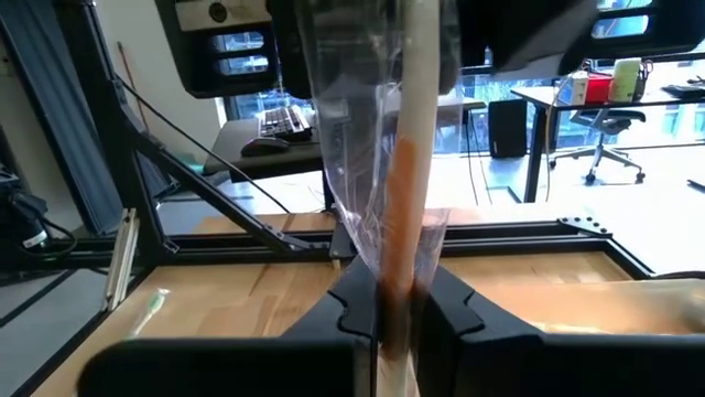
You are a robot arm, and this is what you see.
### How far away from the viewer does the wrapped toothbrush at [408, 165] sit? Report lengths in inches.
~3.0 inches

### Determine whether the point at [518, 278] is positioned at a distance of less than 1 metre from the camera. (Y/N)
Y

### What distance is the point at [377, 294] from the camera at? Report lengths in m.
~0.075 metres

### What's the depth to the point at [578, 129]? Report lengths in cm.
~328.6 centimetres

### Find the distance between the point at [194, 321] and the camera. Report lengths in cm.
~46.2 centimetres

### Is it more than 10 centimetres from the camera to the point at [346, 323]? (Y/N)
N

